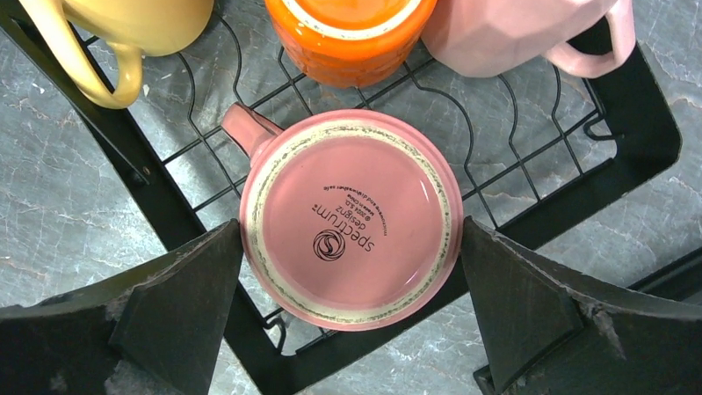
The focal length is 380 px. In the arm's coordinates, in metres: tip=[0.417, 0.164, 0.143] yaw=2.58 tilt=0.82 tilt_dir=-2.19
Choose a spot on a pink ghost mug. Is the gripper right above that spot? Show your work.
Pink ghost mug: pixel (352, 201)
Going straight down, the gripper lands at: (350, 227)
Error right in the picture ≈ 0.000 m
Error up in the picture ≈ 0.011 m
Picture right, in the arm's axes = (cos(yaw), sin(yaw)) = (cos(2.58), sin(2.58)) = (-0.846, 0.533)
Picture up, in the arm's axes = (-sin(yaw), cos(yaw)) = (-0.533, -0.846)
Move = error right × picture right + error up × picture up = 0.000 × (-0.846, 0.533) + 0.011 × (-0.533, -0.846) = (-0.006, -0.009) m
Goal = tip + move = (0.417, 0.164) + (-0.006, -0.009) = (0.411, 0.155) m
Length of the move = √((-0.006)² + (-0.009)²) = 0.011 m
Lined up (within 0.02 m)? 0.011 < 0.02, so yes
